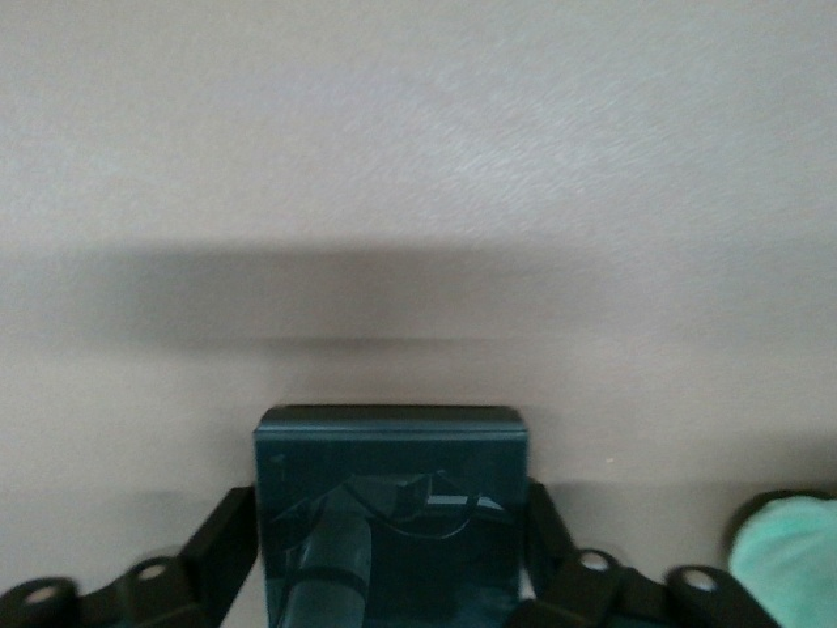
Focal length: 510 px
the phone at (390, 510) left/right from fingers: Right by 0.2 centimetres.
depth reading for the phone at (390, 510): 13.3 centimetres.
